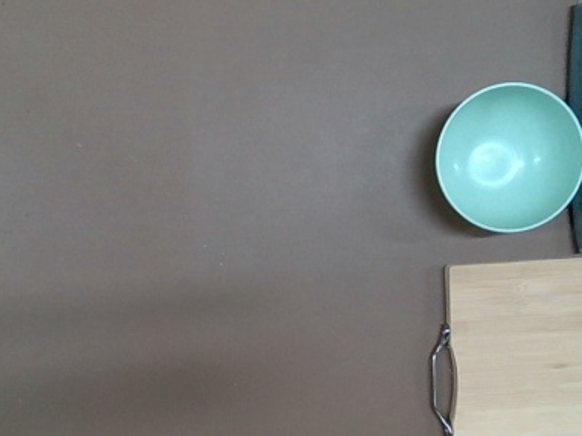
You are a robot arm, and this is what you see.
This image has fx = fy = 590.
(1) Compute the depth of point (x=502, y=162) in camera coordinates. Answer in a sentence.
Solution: The estimated depth of point (x=502, y=162) from the camera is 0.588 m.
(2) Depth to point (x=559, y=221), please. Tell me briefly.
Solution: The distance from the camera to point (x=559, y=221) is 0.601 m.
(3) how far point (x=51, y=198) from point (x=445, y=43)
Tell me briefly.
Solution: From point (x=51, y=198) to point (x=445, y=43) it is 0.424 m.
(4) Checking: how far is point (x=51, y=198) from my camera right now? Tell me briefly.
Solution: The scene depth at point (x=51, y=198) is 0.595 m.
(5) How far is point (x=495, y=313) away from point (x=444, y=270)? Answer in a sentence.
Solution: The real-world distance between point (x=495, y=313) and point (x=444, y=270) is approximately 0.065 m.
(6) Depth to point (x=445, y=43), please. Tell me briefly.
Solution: The distance from the camera to point (x=445, y=43) is 0.599 m.
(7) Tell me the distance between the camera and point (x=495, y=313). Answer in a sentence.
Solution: In this image, the depth of point (x=495, y=313) is roughly 0.588 m.
